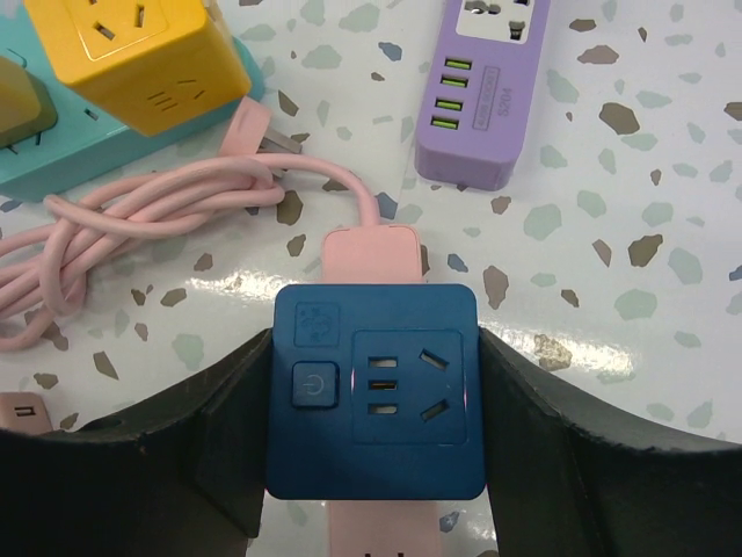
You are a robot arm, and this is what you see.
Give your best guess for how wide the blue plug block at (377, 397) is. Around 5.6 centimetres
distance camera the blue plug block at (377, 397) Around 12.3 centimetres
